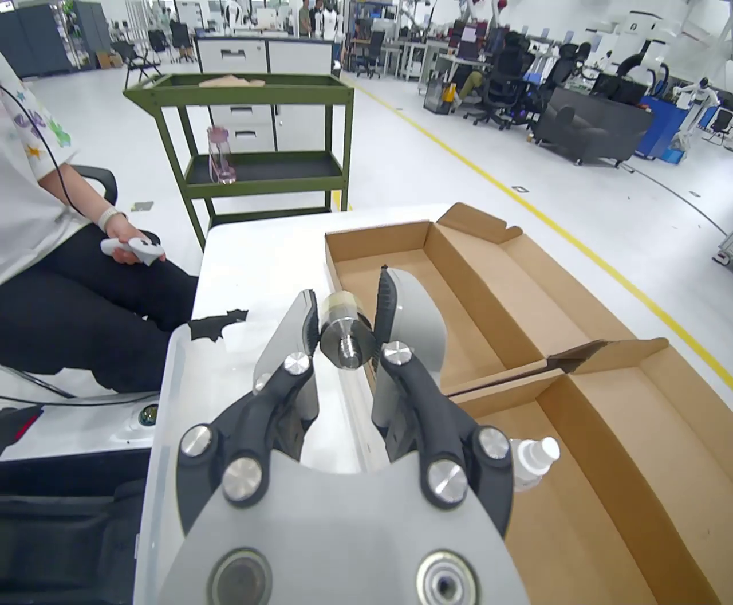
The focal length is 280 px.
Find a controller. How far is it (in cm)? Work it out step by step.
Pixel: (135, 248)
Edges: (102, 241), (160, 255)
Span in the image = sqrt((160 - 102)**2 + (255 - 241)**2) = 60 px
Actual span ~ 12.6 cm
Distance from the camera = focal length * actual span / span in the image = 280 * 12.6 / 60 = 58.8 cm
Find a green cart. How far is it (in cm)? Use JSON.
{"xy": [263, 185], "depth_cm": 108.7}
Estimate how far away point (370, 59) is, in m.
4.708
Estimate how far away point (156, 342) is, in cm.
57.2
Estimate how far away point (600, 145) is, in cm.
252.5
